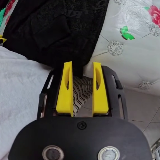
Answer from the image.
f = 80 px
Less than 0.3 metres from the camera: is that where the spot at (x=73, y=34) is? yes
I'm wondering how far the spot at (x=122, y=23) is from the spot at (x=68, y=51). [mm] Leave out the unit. 168
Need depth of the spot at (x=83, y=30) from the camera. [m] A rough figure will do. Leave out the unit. 0.18
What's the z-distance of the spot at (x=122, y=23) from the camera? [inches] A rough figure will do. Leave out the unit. 6
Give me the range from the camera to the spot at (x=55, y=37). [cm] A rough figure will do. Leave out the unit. 20
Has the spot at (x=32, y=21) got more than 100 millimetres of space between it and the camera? yes
